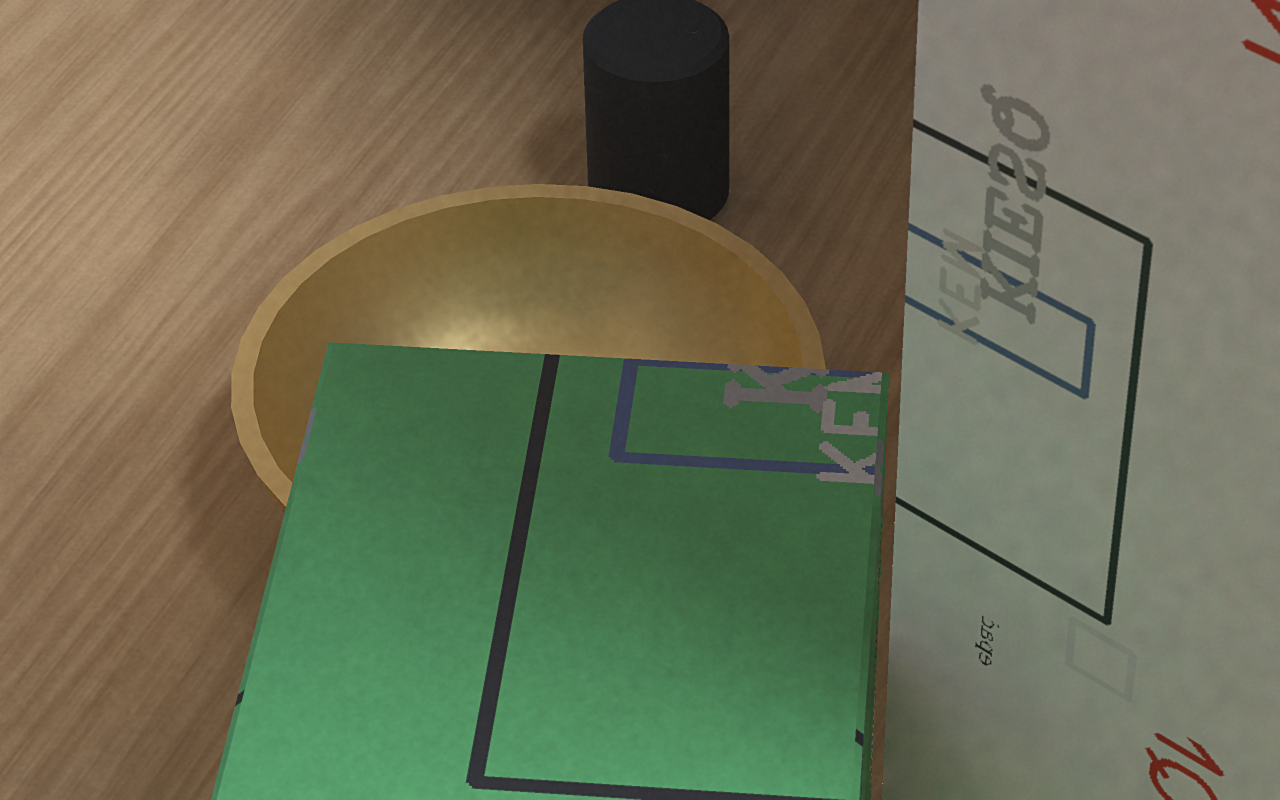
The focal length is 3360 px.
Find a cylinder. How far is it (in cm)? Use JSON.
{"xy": [658, 102], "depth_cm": 49.7}
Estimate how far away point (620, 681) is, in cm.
34.3
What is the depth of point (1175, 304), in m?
0.290
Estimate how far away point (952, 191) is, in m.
0.302
